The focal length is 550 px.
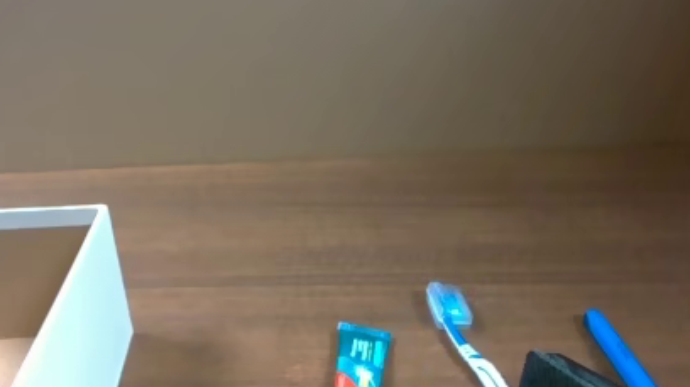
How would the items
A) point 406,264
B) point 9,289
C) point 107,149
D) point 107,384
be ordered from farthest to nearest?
1. point 107,149
2. point 406,264
3. point 9,289
4. point 107,384

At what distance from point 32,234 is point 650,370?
0.385 meters

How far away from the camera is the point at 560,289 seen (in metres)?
0.430

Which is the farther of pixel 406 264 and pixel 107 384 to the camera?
pixel 406 264

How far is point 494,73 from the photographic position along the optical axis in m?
0.617

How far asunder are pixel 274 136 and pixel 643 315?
38.0 centimetres

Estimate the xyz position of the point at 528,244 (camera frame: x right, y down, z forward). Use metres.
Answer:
(0.150, 0.042, 0.482)

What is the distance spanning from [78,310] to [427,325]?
0.227 m

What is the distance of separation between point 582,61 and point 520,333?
0.365 m

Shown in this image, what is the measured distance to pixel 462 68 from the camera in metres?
0.609

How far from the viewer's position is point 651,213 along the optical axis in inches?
21.09

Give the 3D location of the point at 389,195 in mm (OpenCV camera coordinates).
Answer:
(43, 1, 558)

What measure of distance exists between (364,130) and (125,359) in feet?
1.225

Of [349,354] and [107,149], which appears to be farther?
[107,149]

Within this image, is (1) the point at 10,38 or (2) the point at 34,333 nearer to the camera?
(2) the point at 34,333

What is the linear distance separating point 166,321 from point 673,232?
427 millimetres

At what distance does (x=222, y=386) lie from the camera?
0.330 meters

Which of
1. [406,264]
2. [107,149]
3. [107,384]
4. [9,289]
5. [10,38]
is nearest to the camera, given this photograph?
[107,384]

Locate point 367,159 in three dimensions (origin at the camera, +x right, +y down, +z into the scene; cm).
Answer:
(2.4, -3.9, 63.3)

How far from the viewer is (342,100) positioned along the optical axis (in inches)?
23.85

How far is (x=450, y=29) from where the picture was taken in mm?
586

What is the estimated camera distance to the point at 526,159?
63.9 cm

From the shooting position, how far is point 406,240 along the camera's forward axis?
1.580 feet
